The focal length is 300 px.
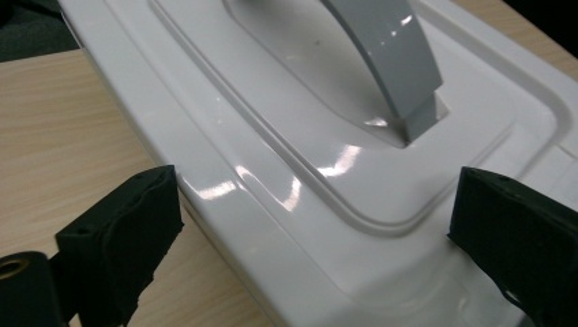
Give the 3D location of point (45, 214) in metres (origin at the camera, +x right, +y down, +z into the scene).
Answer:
(-0.178, 0.037, 0.215)

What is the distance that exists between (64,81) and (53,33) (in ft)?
4.138

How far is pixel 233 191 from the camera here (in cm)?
9.8

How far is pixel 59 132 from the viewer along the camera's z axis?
9.81 inches

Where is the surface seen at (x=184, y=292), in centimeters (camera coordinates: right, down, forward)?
(-7.0, 8.6, 19.8)

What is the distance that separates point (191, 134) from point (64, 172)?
7.39 inches

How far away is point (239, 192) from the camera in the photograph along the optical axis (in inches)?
3.86

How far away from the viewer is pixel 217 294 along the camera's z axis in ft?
0.652

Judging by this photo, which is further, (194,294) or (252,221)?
(194,294)

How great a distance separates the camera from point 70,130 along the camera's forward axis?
251 mm

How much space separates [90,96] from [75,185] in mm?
93

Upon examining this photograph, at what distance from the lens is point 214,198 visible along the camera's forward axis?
0.095m

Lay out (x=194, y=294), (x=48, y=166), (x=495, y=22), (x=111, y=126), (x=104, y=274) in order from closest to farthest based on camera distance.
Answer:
1. (x=104, y=274)
2. (x=194, y=294)
3. (x=48, y=166)
4. (x=111, y=126)
5. (x=495, y=22)

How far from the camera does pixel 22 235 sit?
0.206 meters

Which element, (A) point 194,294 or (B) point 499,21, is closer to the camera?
(A) point 194,294

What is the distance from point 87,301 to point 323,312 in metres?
0.058

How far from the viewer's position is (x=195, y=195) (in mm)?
95

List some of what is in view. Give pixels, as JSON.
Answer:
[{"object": "white lid", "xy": [307, 149]}, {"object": "grey handle", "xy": [391, 61]}]
